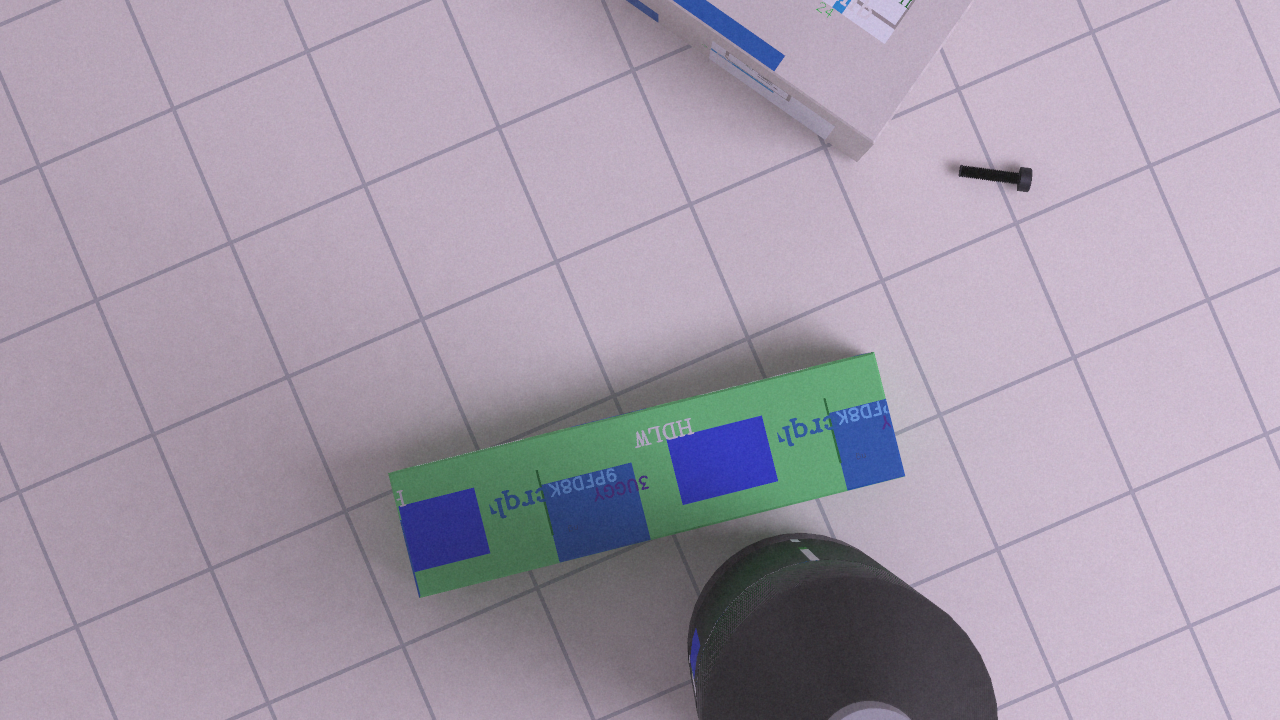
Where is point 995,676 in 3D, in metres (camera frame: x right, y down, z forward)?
(0.138, 0.123, 0.976)

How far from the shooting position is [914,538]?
976mm

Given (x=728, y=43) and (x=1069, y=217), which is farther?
(x=1069, y=217)

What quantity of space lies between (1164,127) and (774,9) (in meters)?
0.176

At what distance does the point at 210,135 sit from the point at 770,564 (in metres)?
0.292

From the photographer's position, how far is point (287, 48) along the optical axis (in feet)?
3.211

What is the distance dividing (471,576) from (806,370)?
0.484 ft

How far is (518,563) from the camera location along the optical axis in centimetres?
93.9

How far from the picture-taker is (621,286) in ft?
3.207

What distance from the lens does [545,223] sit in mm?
978

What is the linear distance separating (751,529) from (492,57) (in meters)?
0.210

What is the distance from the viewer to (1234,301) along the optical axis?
38.49 inches

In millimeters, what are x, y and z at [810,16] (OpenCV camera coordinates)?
(62, -124, 907)

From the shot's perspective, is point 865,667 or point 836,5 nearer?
point 865,667

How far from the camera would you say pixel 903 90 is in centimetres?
90.6

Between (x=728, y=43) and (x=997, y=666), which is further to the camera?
(x=997, y=666)

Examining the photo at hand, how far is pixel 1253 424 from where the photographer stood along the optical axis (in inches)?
38.46
